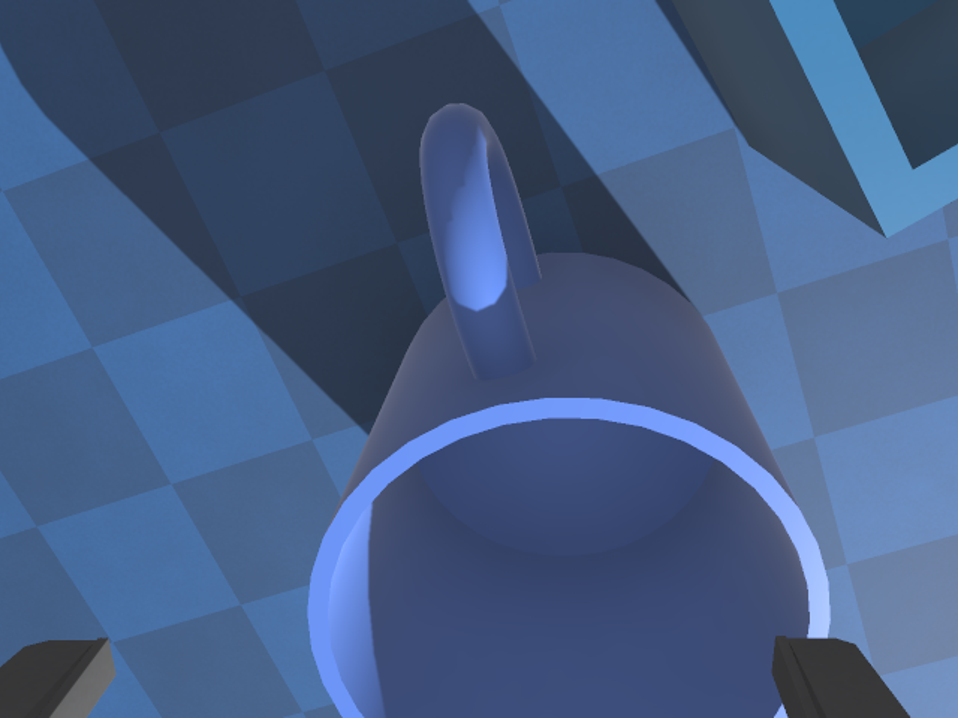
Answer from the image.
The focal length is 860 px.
How far is it from the fingertips to the mug seen at (557, 510)? 12.3 centimetres
fingertips to the spot at pixel (322, 572), forward component along the gripper's pointing direction only? 3.9 centimetres
how much further forward from the fingertips to the spot at pixel (699, 611) 7.6 centimetres
Before grasping the spot at pixel (699, 611), does the gripper need to go left? Yes or no? no
how far sideways is the spot at pixel (322, 572) from the tool tip left by 2.3 centimetres
